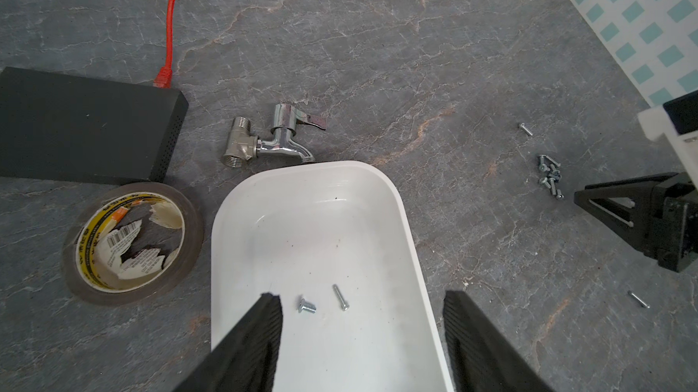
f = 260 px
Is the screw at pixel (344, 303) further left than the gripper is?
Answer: yes
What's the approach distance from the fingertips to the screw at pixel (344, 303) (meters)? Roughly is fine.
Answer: 0.11 m along the approach axis.
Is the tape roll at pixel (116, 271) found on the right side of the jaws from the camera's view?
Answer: no
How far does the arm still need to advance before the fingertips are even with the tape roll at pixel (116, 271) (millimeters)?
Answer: 99 mm forward.
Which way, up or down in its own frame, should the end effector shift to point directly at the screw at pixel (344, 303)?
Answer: In the gripper frame, the vertical direction toward the screw at pixel (344, 303) is down.
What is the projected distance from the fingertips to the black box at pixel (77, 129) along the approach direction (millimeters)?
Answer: Close to 173 mm.
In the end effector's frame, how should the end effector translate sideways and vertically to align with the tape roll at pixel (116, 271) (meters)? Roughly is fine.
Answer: To line the gripper up with the tape roll at pixel (116, 271) in its own frame, it should move 0.21 m to the left and 0.09 m down.
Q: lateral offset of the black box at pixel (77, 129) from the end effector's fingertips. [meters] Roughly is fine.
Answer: For the black box at pixel (77, 129): 0.27 m to the left.
